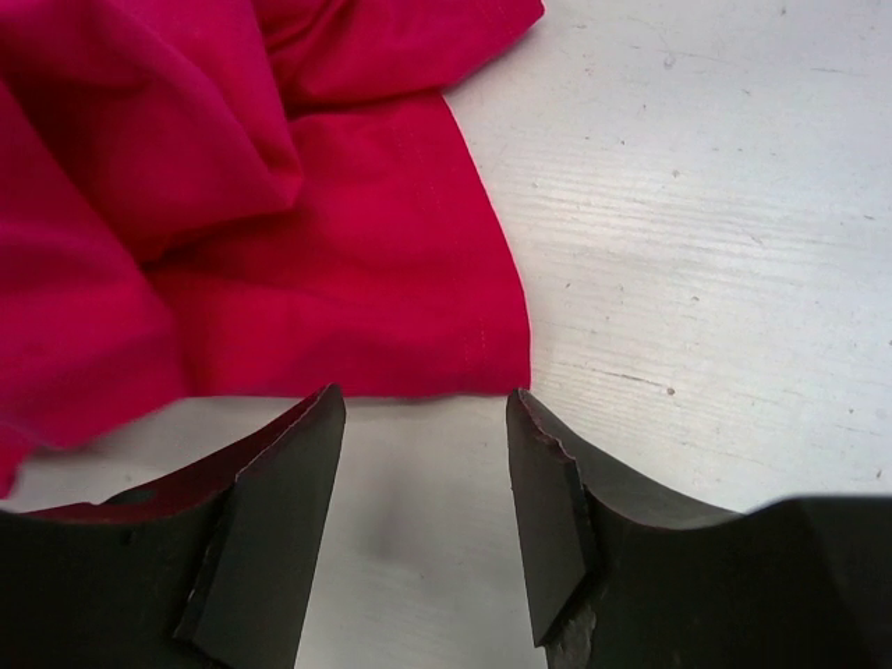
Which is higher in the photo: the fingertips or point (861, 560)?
the fingertips
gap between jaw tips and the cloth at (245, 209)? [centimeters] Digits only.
9.2
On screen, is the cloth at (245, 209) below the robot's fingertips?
no
